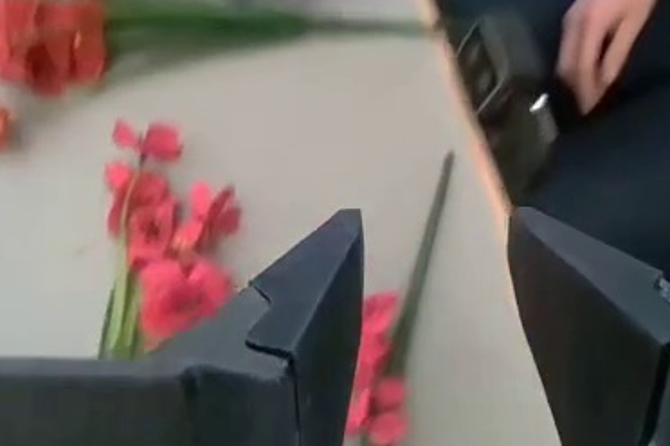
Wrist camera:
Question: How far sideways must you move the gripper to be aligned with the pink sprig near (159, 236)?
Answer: Left by 11.6 cm

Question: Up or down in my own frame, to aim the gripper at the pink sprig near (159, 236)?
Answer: Down

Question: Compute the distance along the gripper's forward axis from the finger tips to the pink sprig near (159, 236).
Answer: 14.9 cm

